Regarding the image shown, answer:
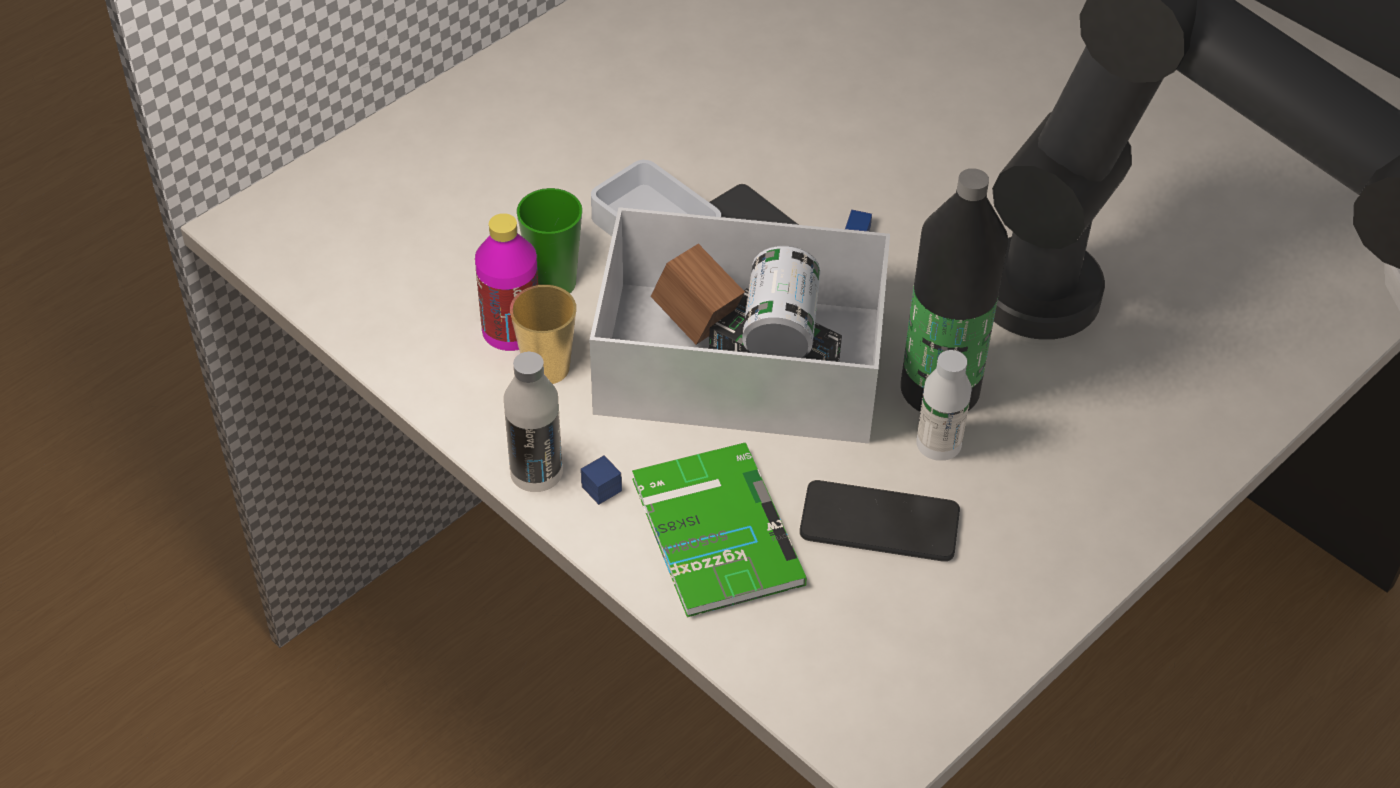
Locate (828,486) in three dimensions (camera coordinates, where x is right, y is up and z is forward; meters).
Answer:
(0.135, -0.097, 2.093)

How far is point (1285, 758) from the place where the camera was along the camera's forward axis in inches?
114.06

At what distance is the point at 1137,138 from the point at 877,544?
0.730 meters

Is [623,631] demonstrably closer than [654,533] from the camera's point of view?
No

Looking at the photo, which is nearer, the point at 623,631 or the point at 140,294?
the point at 623,631

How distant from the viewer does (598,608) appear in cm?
305.2

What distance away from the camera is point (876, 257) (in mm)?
2207

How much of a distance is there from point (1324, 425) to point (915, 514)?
116.9 centimetres

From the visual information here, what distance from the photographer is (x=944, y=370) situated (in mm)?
2039

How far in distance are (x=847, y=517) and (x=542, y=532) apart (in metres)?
0.315

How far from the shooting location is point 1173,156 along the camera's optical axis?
2.451m

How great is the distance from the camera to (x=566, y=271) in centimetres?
224.4

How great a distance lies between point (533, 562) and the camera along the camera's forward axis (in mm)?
3107

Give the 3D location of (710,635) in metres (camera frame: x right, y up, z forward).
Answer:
(0.010, -0.239, 1.978)

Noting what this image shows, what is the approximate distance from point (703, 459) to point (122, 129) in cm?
205.0

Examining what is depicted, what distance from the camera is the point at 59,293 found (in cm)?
346.9

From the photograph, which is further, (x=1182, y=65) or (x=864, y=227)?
(x=864, y=227)
